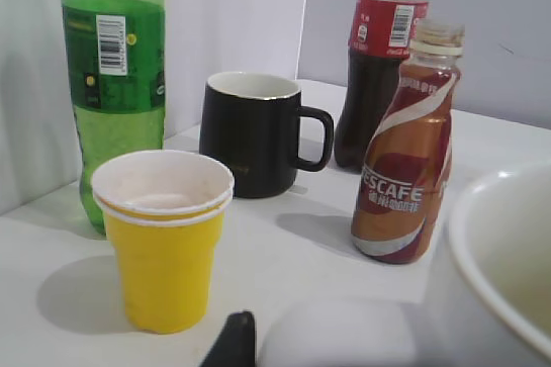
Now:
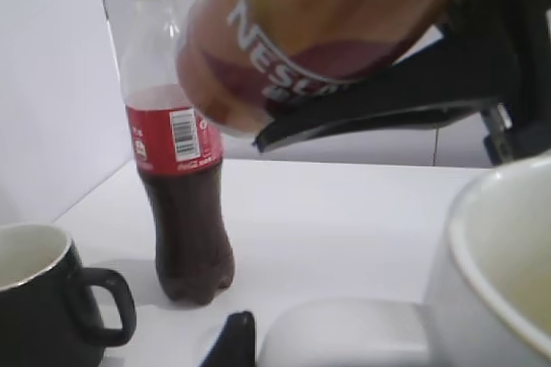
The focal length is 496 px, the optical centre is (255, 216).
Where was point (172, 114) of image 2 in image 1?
[398, 7]
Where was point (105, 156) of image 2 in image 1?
[280, 68]
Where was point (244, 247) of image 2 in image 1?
hidden
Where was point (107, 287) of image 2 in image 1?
[322, 121]
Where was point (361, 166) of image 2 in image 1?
[503, 121]
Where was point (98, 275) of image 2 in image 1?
[316, 112]
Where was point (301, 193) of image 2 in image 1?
hidden
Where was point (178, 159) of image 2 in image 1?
[390, 44]
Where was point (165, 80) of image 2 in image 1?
out of view
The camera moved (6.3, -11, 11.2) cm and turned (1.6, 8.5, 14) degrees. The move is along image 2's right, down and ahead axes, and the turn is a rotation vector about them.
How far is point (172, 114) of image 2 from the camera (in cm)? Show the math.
Same point in image 1: (398, 7)
Lens distortion: small
Corrected for the turn = (398, 7) rotated by (-1.6, -8.5, -14) degrees = (270, 9)
Shift in y = 9 − 114 = -105 px
Pixels from centre = 9 − 216 = -207 px
Depth = (focal length × move down − pixels from centre × move ahead) ÷ shift = (496 × (-11) − (-207) × 11.2) ÷ (-105) = (-5456 − (-2318.4)) ÷ (-105) = -3137.6 ÷ (-105) = 29.9 cm
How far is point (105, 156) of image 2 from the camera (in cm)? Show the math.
Same point in image 1: (280, 68)
Lens distortion: small
Corrected for the turn = (280, 68) rotated by (-1.6, -8.5, -14) degrees = (172, 89)
Shift in x = 172 − 105 = 67 px
Pixels from centre = 172 − 255 = -83 px
Depth = (focal length × move right − pixels from centre × move ahead) ÷ shift = (496 × 6.3 − (-83) × 11.2) ÷ 67 = (3124.8 − (-929.6)) ÷ 67 = 4054.4 ÷ 67 = 60.5 cm
